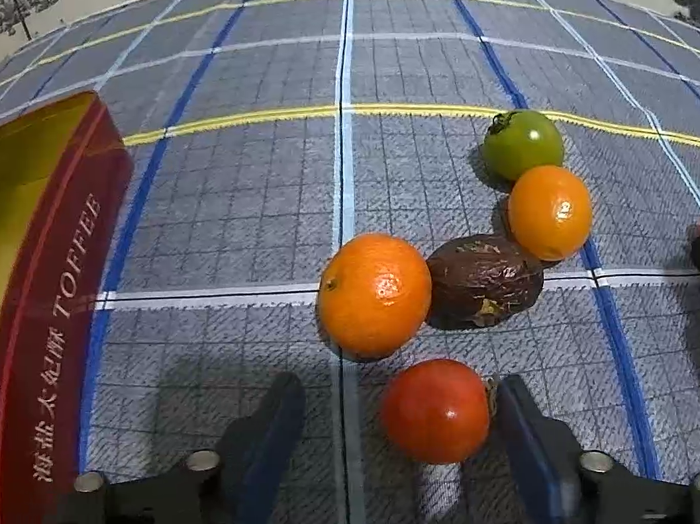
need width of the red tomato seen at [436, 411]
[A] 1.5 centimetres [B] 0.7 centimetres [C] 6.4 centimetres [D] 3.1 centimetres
D
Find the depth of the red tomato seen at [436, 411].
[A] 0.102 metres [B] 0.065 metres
A
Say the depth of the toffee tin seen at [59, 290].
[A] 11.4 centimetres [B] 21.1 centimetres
A
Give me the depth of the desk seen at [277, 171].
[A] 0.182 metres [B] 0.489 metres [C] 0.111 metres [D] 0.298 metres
A
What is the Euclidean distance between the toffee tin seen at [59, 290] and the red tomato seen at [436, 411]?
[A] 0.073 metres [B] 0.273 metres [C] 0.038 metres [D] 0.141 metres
D
